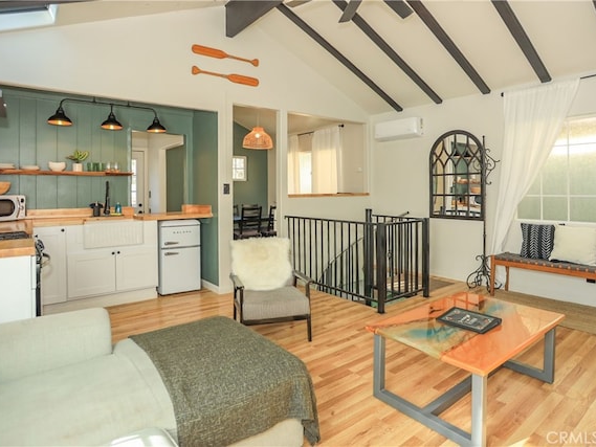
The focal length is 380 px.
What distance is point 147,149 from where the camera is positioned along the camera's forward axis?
5803 millimetres

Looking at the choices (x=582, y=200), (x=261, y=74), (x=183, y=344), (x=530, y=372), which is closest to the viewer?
(x=183, y=344)

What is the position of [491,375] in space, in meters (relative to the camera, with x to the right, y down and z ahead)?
(1.35, 1.06, 2.60)

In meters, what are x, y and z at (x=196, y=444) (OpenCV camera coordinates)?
(-0.39, 0.84, 1.44)

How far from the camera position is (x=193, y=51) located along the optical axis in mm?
4528

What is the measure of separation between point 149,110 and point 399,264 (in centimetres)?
395

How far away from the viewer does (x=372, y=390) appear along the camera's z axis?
2.42 m

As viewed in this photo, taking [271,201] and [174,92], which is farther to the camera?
[271,201]

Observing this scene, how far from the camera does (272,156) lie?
350 inches

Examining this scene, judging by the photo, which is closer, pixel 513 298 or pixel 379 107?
pixel 513 298

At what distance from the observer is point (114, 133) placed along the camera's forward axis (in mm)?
4972

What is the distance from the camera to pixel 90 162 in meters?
4.79

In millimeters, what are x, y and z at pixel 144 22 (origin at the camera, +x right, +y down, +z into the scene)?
(-1698, -2220, 4180)

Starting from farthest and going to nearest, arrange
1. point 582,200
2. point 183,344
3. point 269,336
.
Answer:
point 582,200 > point 269,336 > point 183,344

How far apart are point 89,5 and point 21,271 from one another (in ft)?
8.66

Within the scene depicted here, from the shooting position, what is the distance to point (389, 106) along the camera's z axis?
595cm

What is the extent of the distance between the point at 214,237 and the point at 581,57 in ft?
15.0

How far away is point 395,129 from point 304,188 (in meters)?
3.23

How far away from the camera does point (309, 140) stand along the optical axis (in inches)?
328

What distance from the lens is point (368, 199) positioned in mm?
6408

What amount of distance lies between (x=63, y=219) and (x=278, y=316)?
2941mm

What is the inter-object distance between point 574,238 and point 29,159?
621 cm

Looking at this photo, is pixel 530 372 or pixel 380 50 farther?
pixel 380 50
